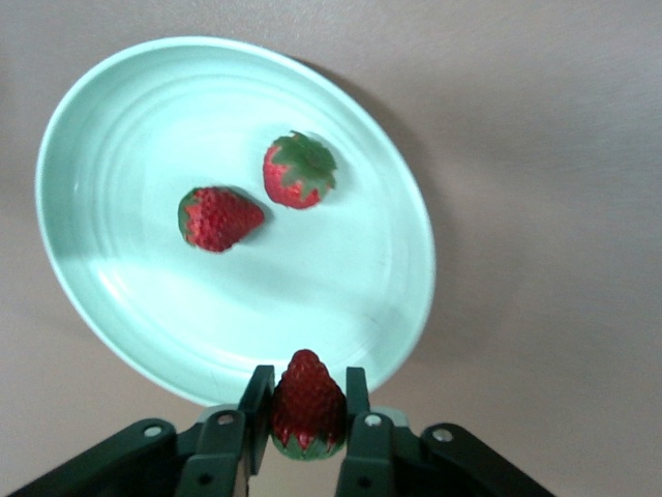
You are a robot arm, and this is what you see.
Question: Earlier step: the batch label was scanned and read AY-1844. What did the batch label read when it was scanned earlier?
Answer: The batch label read AY-1844.

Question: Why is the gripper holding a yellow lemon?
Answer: It isn't holding a lemon; the gripper has a red strawberry between its fingers.

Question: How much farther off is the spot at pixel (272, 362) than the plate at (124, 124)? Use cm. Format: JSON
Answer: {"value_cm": 5.5}

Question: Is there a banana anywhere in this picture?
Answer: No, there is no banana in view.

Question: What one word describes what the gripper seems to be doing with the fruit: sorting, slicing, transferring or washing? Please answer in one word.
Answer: Transferring

